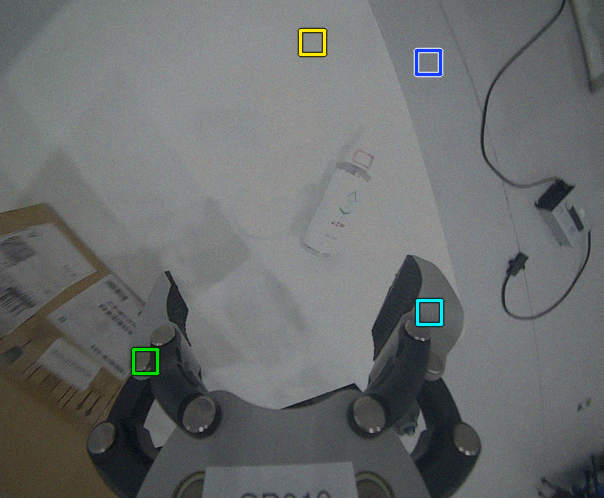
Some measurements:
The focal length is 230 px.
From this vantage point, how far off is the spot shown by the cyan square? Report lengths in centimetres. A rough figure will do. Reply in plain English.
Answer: Approximately 8 cm.
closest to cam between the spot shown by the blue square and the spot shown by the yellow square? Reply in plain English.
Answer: The spot shown by the yellow square is in front.
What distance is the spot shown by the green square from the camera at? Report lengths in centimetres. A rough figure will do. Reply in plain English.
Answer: 8 cm or so.
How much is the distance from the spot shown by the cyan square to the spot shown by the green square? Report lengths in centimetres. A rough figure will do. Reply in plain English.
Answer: That's roughly 10 cm.
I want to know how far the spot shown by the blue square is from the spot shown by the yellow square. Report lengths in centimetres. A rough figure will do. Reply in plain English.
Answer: It comes to 72 cm.
